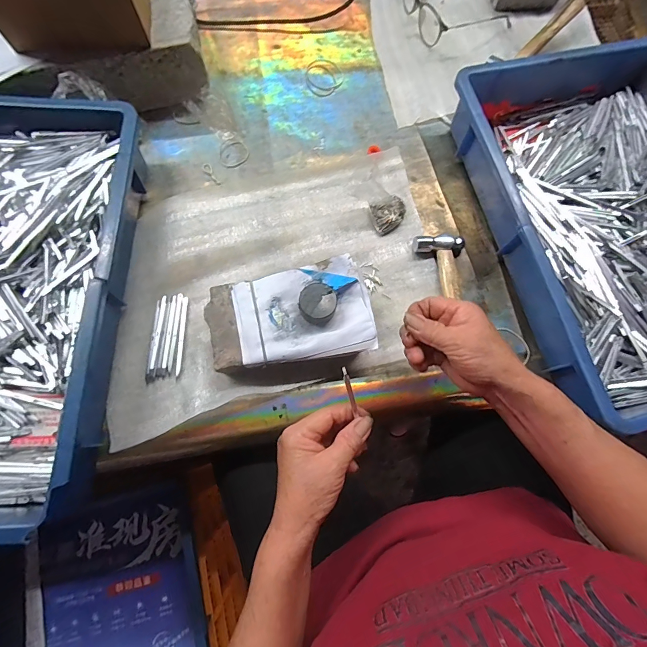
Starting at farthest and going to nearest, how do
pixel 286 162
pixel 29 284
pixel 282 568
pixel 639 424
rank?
1. pixel 286 162
2. pixel 29 284
3. pixel 639 424
4. pixel 282 568

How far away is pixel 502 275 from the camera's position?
0.44 meters

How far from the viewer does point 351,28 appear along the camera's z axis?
53.0cm

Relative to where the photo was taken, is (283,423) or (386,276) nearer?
(283,423)

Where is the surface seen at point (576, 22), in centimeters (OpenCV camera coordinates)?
(36.6, -43.6, 52.7)

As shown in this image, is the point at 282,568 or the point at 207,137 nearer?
the point at 282,568

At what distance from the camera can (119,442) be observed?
14.38 inches

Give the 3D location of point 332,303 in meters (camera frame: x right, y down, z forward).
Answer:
(0.009, -0.020, 0.363)

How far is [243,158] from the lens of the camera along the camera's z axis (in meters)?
0.47

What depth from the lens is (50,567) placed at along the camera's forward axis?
55.1 cm

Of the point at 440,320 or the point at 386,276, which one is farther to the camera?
the point at 386,276

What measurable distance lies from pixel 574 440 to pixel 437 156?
37.9cm

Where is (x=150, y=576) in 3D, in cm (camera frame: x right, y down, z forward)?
(-26.5, 38.6, 55.7)

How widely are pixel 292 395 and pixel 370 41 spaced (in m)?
0.52

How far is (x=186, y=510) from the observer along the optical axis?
1.823 feet

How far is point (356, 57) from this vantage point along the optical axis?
1.708 ft

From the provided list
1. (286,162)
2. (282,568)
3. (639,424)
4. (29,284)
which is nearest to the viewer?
(282,568)

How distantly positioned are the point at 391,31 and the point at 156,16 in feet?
1.05

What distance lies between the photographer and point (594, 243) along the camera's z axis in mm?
417

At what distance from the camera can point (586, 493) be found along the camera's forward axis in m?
0.29

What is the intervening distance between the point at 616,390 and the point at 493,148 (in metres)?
0.29

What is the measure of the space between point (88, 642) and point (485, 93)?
0.92 meters

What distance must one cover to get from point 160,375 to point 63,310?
119 mm
